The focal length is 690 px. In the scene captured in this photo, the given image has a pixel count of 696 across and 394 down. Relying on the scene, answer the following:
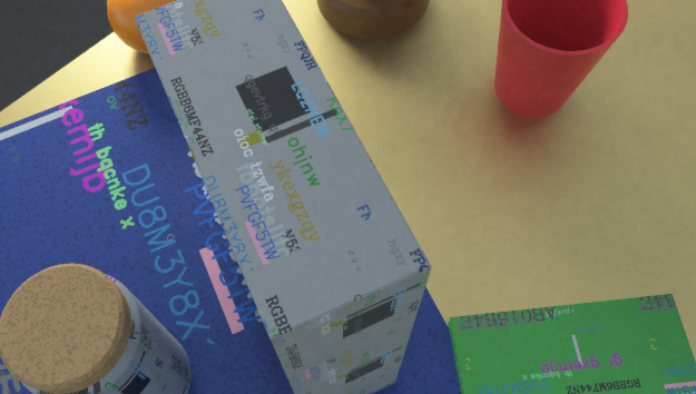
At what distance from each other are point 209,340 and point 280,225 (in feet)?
0.755

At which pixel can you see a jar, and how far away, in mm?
(92, 348), 303 mm

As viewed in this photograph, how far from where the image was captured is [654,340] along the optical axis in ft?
1.438

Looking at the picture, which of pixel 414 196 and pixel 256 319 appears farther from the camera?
pixel 414 196

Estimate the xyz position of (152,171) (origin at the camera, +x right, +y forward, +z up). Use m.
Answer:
(-0.145, 0.501, 0.018)

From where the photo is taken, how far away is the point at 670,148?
1.665 feet

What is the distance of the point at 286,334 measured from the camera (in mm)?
230

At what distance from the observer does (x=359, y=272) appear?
0.237 meters

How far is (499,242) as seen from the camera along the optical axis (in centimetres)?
47.7

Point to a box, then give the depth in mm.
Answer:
[291, 190], 250 mm

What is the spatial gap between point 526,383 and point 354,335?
0.632 feet

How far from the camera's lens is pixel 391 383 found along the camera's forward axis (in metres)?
0.432

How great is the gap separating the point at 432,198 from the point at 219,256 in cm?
15.4

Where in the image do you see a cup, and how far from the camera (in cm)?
(557, 21), 50.3 cm

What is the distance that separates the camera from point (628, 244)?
0.477m

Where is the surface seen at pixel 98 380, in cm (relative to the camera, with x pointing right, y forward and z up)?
(-11.3, 30.9, -8.3)

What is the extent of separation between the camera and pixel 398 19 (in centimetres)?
53.0

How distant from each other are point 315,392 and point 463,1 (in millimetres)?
356
